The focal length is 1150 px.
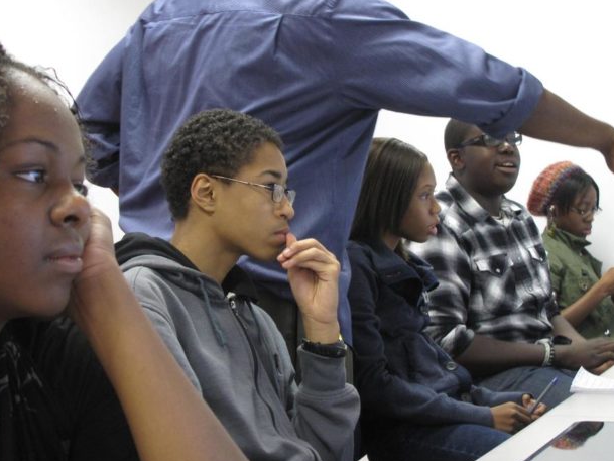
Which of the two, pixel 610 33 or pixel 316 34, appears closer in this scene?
pixel 316 34

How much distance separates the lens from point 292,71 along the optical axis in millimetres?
2160

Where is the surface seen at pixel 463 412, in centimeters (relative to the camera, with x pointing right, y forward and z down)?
(36, 265, 41)

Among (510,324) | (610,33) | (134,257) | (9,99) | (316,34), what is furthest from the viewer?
(610,33)

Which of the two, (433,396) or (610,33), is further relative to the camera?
(610,33)

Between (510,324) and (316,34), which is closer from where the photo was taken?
(316,34)

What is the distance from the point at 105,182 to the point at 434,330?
107 cm

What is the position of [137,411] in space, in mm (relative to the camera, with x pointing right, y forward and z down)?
(-158, 1074, 168)

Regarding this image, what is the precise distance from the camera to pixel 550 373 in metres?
3.16

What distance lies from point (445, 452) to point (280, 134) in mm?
865

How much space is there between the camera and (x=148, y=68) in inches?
91.0

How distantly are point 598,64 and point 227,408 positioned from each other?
11.6 feet

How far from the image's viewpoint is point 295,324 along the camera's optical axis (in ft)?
7.09

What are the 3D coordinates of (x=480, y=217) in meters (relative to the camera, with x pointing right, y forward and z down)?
(0.51, 3.39, -0.04)

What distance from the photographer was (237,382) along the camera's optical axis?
1727 mm

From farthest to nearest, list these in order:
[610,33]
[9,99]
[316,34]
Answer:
[610,33] → [316,34] → [9,99]

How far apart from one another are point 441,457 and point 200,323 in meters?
1.04

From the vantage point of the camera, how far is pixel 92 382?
114 cm

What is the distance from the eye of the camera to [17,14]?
564cm

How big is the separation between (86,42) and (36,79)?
15.1 ft

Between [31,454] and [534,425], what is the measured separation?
0.83 m

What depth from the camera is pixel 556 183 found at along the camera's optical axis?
457 centimetres

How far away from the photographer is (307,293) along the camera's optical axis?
6.45 feet
